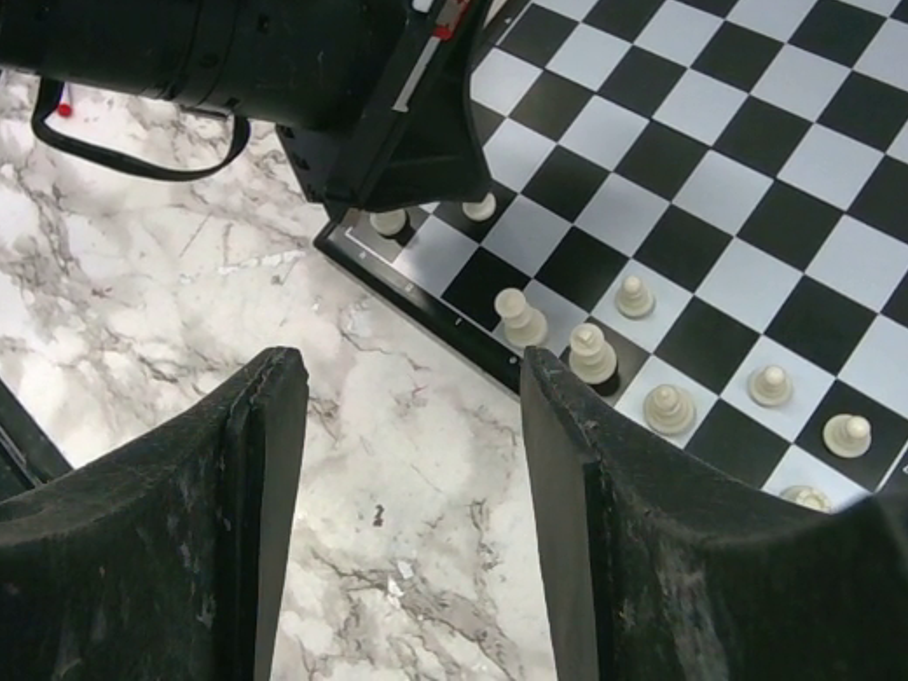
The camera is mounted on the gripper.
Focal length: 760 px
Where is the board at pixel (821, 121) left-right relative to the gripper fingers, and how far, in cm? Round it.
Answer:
right by 18 cm
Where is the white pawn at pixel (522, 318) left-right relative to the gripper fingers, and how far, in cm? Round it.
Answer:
right by 4 cm
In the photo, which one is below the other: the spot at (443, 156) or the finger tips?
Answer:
the finger tips
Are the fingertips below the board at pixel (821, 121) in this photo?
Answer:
yes
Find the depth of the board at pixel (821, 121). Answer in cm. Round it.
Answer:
around 33 cm
